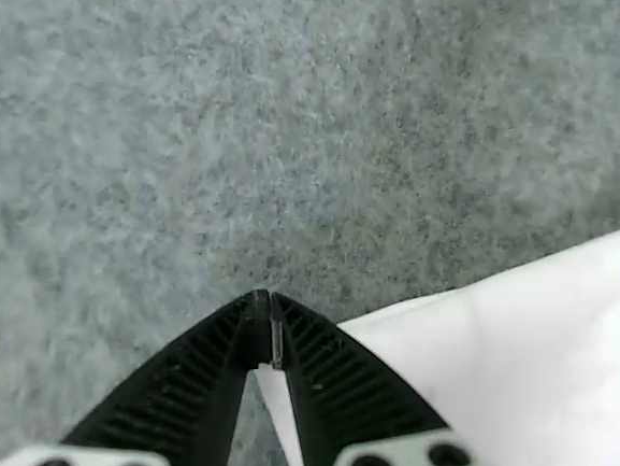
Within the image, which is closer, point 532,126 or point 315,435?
point 315,435

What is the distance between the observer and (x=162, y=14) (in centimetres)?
12.9

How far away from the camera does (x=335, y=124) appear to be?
0.137m

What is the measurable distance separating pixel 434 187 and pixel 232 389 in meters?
0.081

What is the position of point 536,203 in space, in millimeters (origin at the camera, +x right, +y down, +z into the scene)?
(67, -9, 149)

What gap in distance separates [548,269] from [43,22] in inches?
5.97

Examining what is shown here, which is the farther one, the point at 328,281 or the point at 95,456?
the point at 328,281

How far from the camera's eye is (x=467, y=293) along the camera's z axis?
0.451 ft

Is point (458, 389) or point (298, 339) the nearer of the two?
point (298, 339)

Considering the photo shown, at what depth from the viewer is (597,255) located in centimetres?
14.2

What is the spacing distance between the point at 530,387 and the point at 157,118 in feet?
0.408

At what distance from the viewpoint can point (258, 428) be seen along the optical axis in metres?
0.132

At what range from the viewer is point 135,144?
0.420 ft

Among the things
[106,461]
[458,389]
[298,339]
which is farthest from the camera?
[458,389]

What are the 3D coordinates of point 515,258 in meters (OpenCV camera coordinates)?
(0.060, 0.008, 0.148)

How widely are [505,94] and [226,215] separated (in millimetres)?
89

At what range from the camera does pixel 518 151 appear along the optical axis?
0.147 meters

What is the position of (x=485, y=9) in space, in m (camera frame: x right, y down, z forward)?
(0.051, -0.065, 0.145)

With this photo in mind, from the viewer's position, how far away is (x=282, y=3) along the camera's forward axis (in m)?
0.135

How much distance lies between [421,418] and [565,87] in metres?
0.114

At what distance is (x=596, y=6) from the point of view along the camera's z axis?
0.497 ft

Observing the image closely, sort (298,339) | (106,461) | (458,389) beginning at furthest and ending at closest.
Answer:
(458,389), (298,339), (106,461)

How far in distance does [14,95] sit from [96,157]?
0.025m
